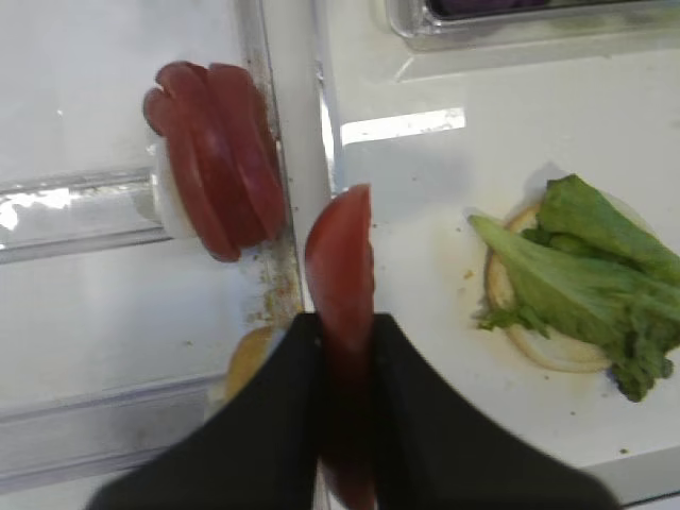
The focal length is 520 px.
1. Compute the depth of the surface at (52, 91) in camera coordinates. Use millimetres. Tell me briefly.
236mm or so.
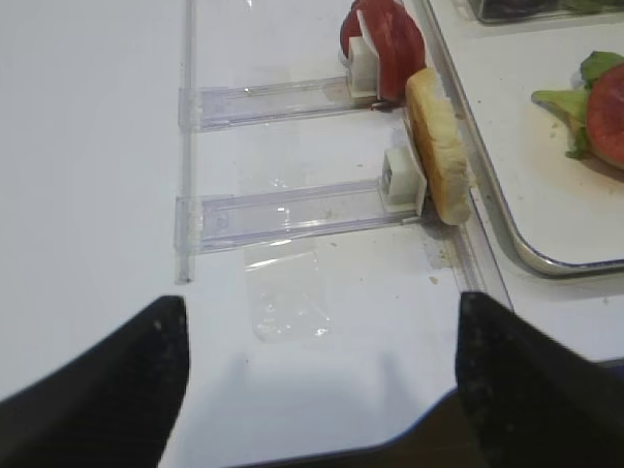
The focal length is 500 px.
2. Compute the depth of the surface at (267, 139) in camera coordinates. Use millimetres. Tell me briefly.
362mm or so.
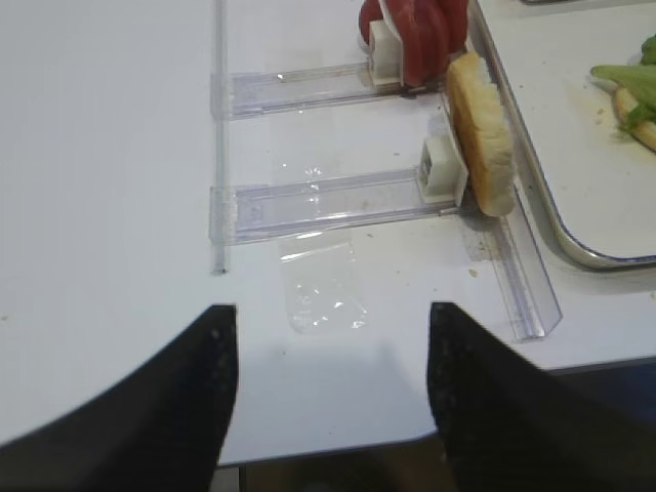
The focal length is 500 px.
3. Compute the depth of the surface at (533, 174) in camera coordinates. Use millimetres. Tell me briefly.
320mm or so.
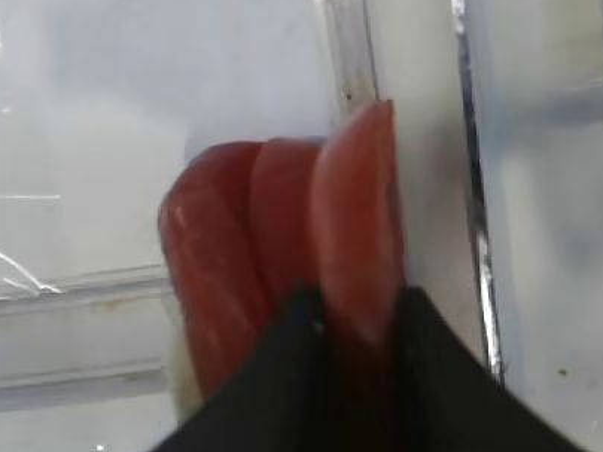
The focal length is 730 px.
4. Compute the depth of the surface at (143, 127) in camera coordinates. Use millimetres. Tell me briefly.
207mm or so.
